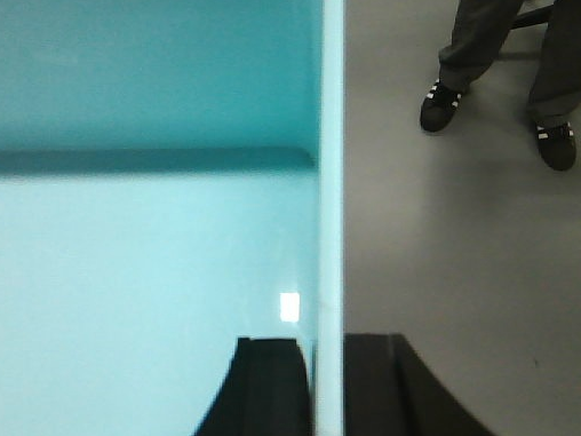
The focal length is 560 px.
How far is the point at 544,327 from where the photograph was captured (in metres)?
1.260

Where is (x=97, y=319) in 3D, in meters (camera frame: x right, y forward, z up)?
(-0.077, 0.232, -0.041)

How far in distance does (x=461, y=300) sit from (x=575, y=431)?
0.350m

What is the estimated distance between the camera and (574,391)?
117.5cm

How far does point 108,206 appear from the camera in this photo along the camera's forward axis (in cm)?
25.5

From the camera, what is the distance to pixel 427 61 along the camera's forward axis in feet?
5.984

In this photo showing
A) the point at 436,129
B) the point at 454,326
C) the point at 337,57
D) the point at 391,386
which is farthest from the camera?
the point at 436,129

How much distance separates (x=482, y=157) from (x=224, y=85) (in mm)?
1449

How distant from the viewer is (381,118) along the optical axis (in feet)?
5.586

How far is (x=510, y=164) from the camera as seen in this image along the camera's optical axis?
5.086 feet

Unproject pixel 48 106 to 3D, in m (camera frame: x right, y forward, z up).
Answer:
(-0.106, 0.255, 0.049)

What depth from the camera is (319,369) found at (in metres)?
0.097

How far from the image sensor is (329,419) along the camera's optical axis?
89 mm

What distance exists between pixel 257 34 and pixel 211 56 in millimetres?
22

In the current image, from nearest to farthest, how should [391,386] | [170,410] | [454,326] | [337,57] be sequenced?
1. [391,386]
2. [337,57]
3. [170,410]
4. [454,326]

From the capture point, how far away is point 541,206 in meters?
1.457

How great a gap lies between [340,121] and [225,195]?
5.47 inches

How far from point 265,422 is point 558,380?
128.3 cm

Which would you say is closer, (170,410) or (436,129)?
(170,410)

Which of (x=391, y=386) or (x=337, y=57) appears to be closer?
(x=391, y=386)

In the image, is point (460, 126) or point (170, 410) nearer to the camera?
point (170, 410)

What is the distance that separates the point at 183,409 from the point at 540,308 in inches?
48.99

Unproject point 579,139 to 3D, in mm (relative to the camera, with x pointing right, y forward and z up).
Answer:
(820, 1587, 225)
